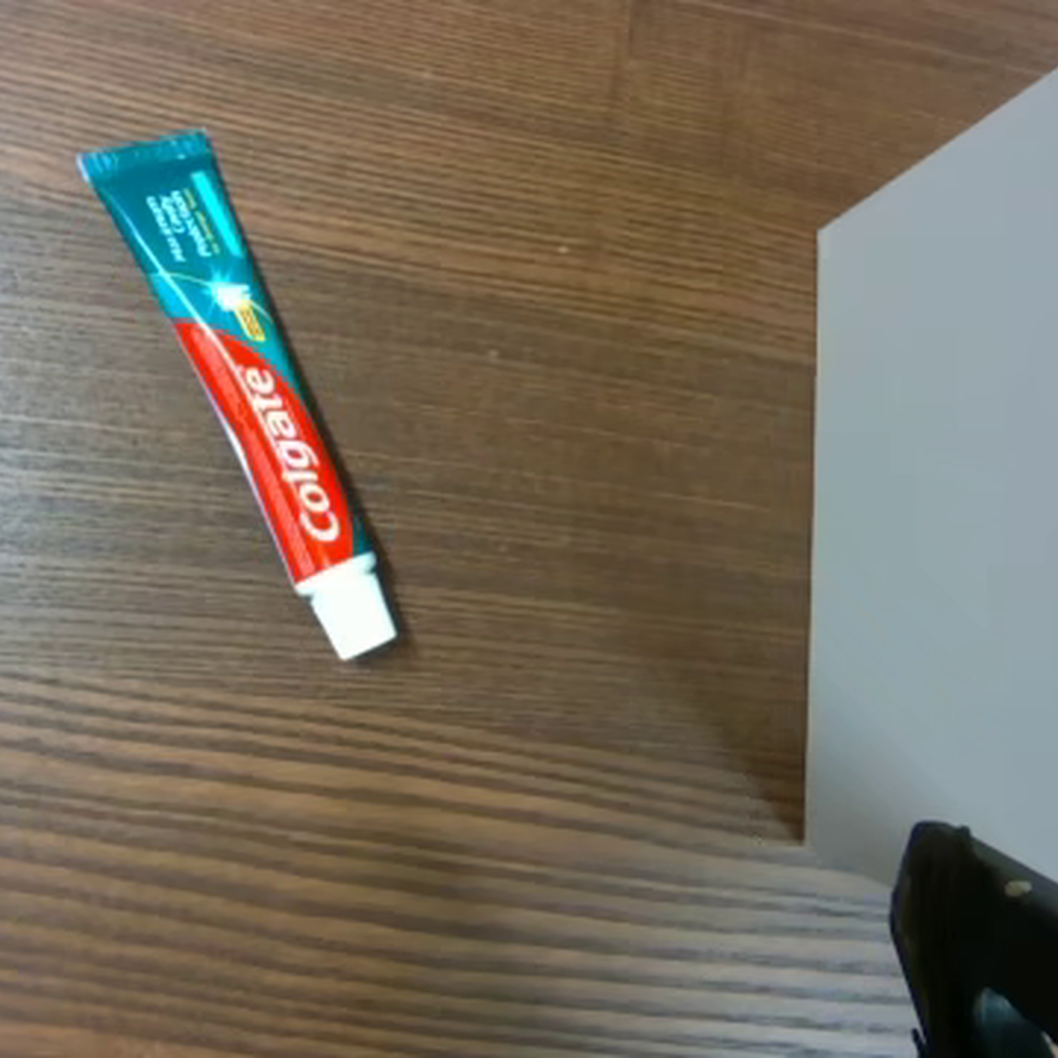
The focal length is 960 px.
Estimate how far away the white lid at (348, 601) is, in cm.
24.6
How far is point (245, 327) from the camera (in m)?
0.238
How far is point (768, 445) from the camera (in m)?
0.280
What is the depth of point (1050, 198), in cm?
19.9
